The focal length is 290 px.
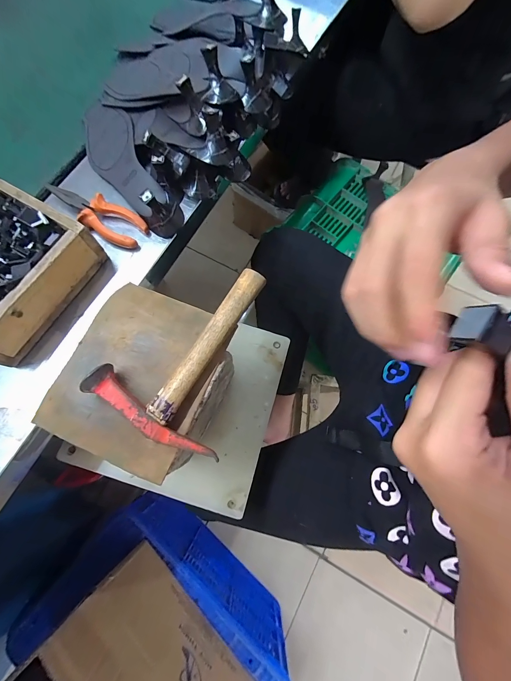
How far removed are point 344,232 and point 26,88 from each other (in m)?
0.673

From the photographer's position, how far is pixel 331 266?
54.7cm

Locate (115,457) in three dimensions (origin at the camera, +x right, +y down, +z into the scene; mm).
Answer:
(-138, 116, 279)

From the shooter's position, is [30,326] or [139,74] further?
[139,74]

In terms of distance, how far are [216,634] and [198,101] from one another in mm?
1012

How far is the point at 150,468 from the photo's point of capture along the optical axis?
28.1 centimetres

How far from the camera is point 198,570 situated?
745 mm

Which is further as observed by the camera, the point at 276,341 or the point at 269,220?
the point at 269,220

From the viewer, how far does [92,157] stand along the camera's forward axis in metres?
0.429

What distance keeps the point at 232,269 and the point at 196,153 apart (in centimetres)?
92.3

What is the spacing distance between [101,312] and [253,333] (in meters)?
0.234

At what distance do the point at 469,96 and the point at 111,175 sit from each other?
66.3cm

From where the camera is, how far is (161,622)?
0.548 m

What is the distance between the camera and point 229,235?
4.277 feet

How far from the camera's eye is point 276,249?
56.0cm

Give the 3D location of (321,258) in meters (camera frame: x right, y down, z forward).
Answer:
(0.126, -0.156, 0.550)

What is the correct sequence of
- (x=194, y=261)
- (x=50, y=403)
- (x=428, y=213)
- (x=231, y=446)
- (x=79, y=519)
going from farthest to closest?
(x=194, y=261) → (x=79, y=519) → (x=231, y=446) → (x=50, y=403) → (x=428, y=213)

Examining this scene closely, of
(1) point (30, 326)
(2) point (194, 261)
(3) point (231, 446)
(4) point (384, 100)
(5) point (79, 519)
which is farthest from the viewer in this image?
(2) point (194, 261)

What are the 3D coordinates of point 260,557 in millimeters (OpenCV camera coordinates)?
(17, 738, 970)

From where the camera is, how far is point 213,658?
58.8cm

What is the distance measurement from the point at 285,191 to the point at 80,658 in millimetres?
1222

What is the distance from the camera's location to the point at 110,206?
38.6 centimetres

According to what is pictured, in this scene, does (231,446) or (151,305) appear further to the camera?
(231,446)
